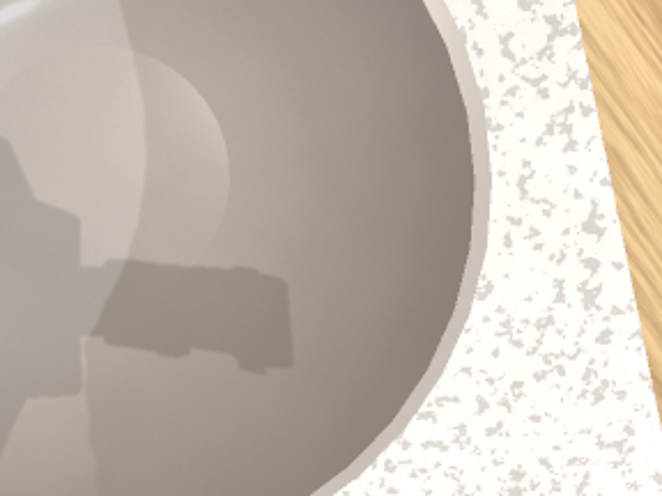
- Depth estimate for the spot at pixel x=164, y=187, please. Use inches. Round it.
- 9 inches
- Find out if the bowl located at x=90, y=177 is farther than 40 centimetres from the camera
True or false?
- false
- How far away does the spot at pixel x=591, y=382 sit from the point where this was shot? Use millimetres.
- 260 millimetres
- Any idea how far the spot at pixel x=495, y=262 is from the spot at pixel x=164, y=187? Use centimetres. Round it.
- 8 centimetres
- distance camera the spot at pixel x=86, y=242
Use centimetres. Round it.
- 23 centimetres
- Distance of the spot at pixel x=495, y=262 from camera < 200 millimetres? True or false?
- false
